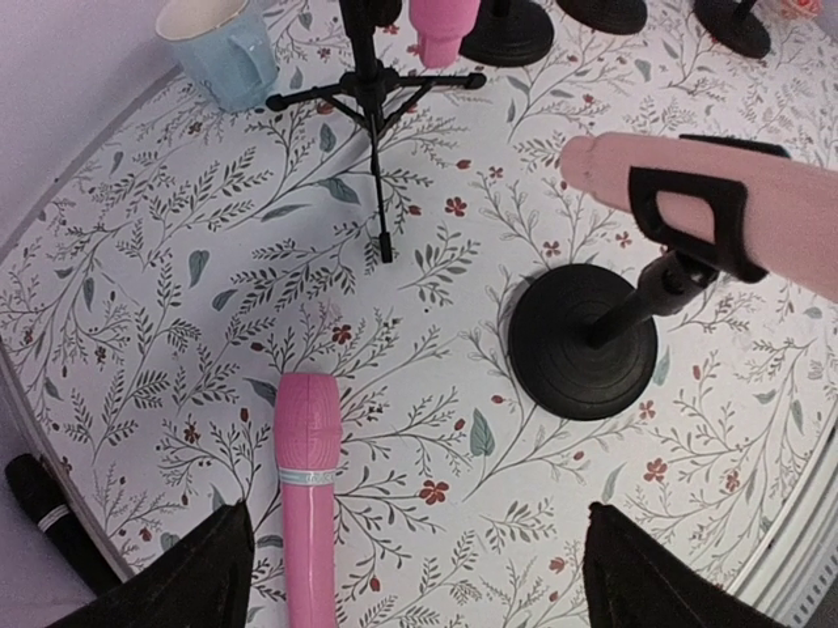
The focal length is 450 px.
Ignoring sideways offset, the pink plastic microphone located at [307, 432] is ahead of the fingertips along the approach axis by 13.6 centimeters.
The three-part move needed to put the fingertips on the blue mug is 14.3 centimeters to the left, 15.0 centimeters up and 25.8 centimeters forward.
Measured along the approach axis, the fingertips are short of the tripod located at [371, 81] by 24.9 centimeters.
Aiming the tool tip at the tripod located at [371, 81] without moving forward requires 3.1 centimeters to the left and 10.7 centimeters up.
The gripper's remaining advance to be level with the black microphone located at [73, 543] is 9.8 centimeters.
To face the black microphone located at [73, 543] head-on, the hand should translate 30.4 centimeters to the left and 22.2 centimeters down.
